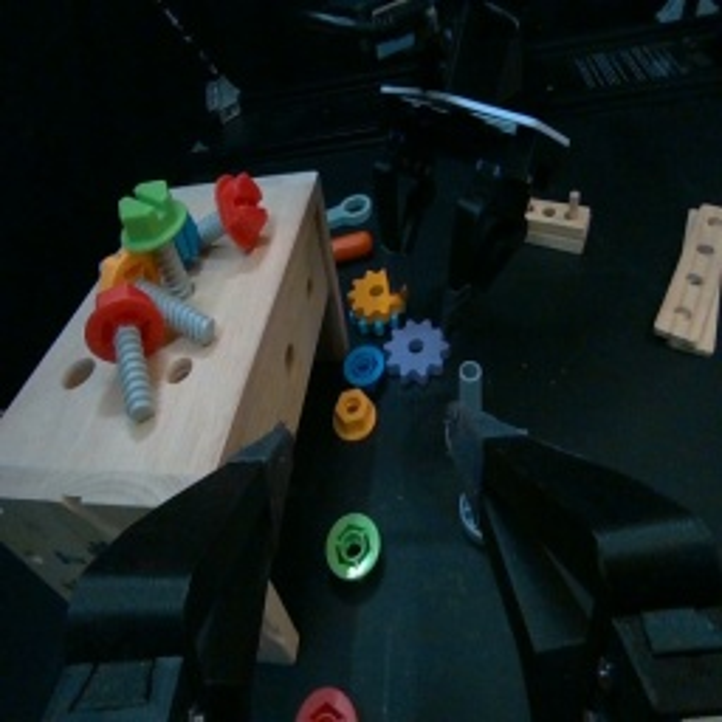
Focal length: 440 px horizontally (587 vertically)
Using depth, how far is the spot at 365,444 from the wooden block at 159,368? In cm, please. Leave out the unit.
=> 16.3
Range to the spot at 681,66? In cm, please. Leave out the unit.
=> 60.8
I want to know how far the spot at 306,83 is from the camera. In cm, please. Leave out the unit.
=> 78.8
